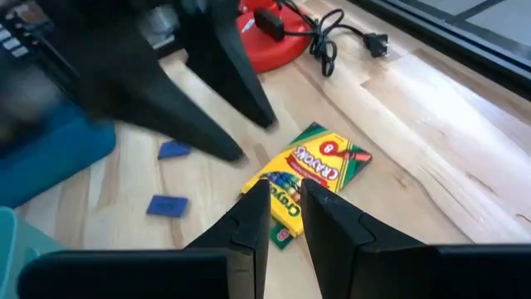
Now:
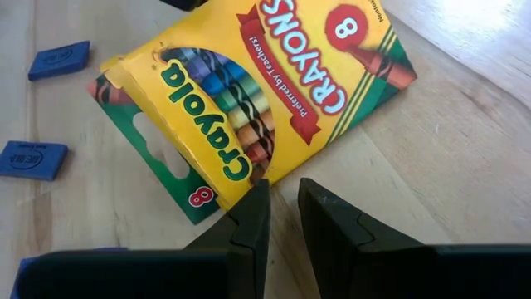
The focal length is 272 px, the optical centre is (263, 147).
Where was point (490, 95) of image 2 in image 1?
[408, 179]
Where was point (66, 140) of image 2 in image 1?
[186, 196]
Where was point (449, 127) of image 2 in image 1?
[387, 195]
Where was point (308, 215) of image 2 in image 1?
on the gripper
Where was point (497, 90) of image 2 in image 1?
[411, 177]
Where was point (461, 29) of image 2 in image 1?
[397, 143]
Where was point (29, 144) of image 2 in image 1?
[165, 197]
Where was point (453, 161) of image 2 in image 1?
[387, 211]
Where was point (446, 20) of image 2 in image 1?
[390, 137]
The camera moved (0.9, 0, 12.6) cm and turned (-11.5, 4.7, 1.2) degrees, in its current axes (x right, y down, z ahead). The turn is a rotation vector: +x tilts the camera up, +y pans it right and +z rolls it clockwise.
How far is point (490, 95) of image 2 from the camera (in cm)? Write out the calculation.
Match in image 1: (408, 179)
Lens distortion: small
Corrected for the turn = (408, 179) rotated by (11.5, -4.7, -1.2) degrees = (380, 121)
Shift in x = 380 - 490 = -110 px
Pixels from centre = 380 - 263 = 117 px
Depth = (focal length * move right - pixels from centre * move ahead) / shift = (272 * 0.9 - 117 * 12.6) / (-110) = (244.8 - 1474.2) / (-110) = -1229.4 / (-110) = 11.2 cm
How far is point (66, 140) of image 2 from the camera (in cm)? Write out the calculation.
Match in image 1: (186, 196)
Lens distortion: small
Corrected for the turn = (186, 196) rotated by (11.5, -4.7, -1.2) degrees = (163, 143)
Shift in x = 163 - 66 = 97 px
Pixels from centre = 163 - 263 = -100 px
Depth = (focal length * move right - pixels from centre * move ahead) / shift = (272 * 0.9 - (-100) * 12.6) / 97 = (244.8 - (-1260)) / 97 = 1504.8 / 97 = 15.5 cm
